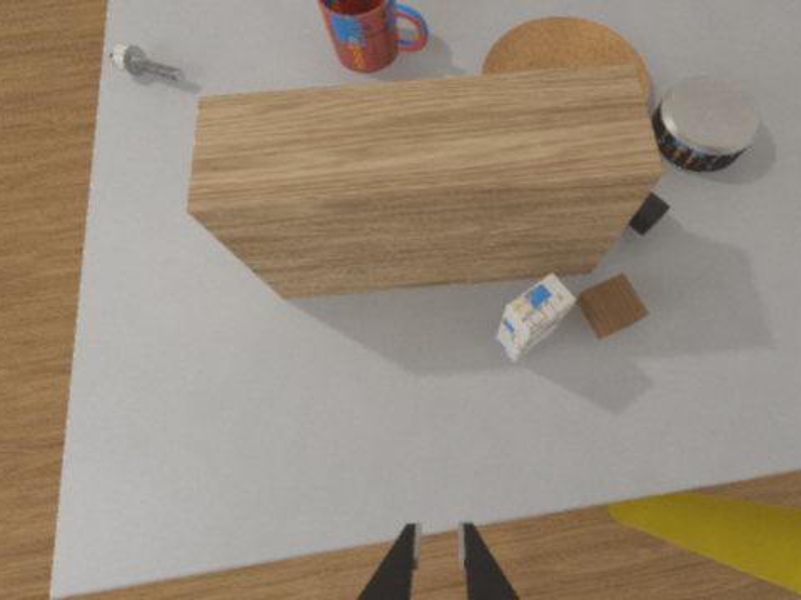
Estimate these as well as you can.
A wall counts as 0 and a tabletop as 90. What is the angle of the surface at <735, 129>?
roughly 90 deg
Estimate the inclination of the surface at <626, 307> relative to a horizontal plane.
roughly 0 deg
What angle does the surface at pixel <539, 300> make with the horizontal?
roughly 0 deg
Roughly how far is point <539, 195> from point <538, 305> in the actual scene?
roughly 0.068 m
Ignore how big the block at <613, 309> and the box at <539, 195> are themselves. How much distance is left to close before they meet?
roughly 0.015 m
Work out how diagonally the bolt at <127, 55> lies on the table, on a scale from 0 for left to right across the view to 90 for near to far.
roughly 23 deg
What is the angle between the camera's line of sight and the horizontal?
roughly 70 deg
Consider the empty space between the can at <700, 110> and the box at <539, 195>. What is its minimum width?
roughly 0.089 m
